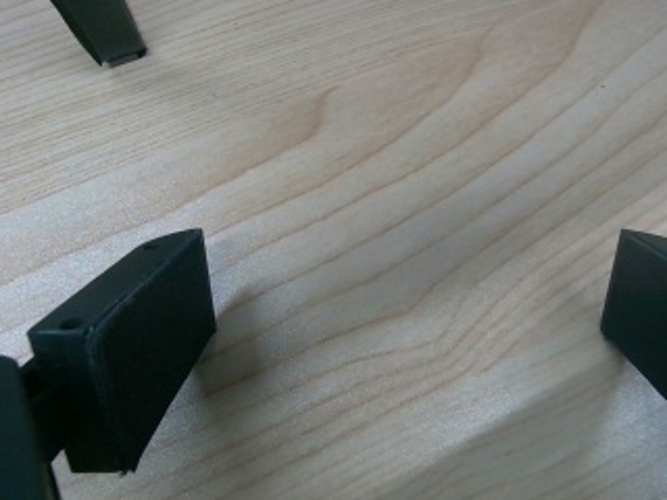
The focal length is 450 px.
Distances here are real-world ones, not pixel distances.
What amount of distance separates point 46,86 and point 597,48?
0.526 ft

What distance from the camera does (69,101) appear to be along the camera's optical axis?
12.9 centimetres

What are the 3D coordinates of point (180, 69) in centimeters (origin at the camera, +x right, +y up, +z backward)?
(-4.3, 5.1, -13.2)

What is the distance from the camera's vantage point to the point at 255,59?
13.3cm

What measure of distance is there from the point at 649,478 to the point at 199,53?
152mm

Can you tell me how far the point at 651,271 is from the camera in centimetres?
7.1

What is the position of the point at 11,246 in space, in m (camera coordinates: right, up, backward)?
(-0.075, 0.001, -0.112)

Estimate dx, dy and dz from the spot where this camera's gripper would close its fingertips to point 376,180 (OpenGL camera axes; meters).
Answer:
(-0.009, 0.024, -0.004)

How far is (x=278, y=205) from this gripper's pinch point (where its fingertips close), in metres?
0.037

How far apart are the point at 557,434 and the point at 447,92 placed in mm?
91

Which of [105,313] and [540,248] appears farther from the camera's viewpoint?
[540,248]

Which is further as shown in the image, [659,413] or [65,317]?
[659,413]

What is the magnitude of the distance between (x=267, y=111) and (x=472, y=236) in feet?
0.211

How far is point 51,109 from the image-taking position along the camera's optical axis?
0.420ft

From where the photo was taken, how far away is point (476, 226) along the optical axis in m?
0.108

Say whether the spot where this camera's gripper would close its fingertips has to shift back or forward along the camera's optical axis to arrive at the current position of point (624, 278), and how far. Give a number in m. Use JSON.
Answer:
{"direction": "back", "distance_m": 0.033}

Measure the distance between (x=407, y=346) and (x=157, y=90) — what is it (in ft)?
0.320

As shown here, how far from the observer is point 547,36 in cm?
13.3

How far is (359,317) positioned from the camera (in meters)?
0.100

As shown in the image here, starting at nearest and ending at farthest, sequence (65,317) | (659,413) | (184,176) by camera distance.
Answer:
(65,317), (659,413), (184,176)

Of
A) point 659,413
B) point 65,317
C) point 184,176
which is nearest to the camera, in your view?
point 65,317

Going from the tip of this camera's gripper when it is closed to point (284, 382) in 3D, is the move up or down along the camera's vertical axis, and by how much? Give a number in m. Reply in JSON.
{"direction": "down", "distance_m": 0.021}

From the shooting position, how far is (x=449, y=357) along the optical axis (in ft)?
0.313

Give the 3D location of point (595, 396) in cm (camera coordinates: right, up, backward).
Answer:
(5.5, -3.1, -9.0)

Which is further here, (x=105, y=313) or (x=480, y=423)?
(x=480, y=423)

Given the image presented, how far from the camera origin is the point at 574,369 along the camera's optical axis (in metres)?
0.093

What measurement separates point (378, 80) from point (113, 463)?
0.109 m
